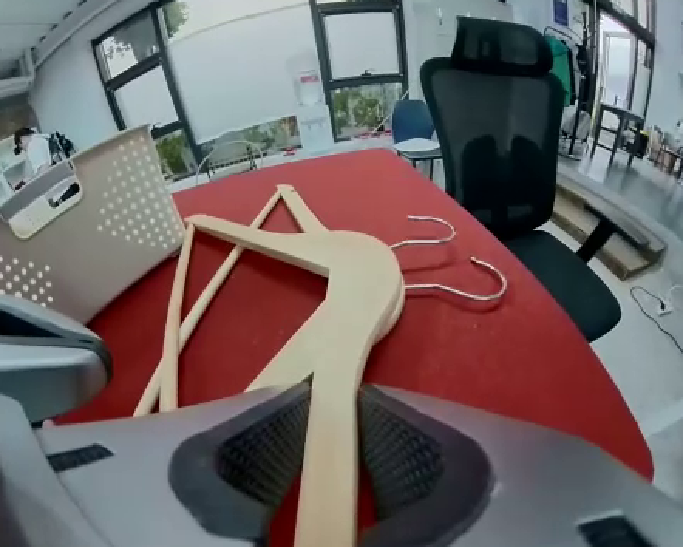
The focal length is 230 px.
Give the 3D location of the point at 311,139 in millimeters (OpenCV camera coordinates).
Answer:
(-280, -1263, 2013)

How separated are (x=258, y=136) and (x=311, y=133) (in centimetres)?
93.7

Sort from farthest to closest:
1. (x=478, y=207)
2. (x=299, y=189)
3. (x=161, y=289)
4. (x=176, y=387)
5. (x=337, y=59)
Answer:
1. (x=337, y=59)
2. (x=478, y=207)
3. (x=299, y=189)
4. (x=161, y=289)
5. (x=176, y=387)

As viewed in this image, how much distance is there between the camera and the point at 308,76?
65.68 inches

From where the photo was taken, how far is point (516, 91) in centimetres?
51.7

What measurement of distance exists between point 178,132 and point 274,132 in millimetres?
1202

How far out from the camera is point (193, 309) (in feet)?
0.522

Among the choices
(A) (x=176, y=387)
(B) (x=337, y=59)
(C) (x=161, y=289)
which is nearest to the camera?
(A) (x=176, y=387)

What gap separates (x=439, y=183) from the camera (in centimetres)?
213.7

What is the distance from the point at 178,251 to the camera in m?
0.244

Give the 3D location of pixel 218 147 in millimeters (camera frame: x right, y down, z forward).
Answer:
(-1328, -1367, 2167)

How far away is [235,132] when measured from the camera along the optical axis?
7.165ft

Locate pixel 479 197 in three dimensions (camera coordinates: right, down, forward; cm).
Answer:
(45.1, -24.7, 67.9)

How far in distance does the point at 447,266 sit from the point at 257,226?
0.201m

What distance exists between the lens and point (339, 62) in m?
2.037

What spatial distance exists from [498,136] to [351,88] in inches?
94.51

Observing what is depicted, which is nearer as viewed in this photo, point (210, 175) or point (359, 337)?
point (359, 337)

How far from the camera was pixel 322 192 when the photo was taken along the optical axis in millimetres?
321

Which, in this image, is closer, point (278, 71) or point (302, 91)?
point (302, 91)

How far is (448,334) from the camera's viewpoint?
13.4 cm

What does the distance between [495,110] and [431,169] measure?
166.1cm

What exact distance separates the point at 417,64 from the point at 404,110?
0.711m
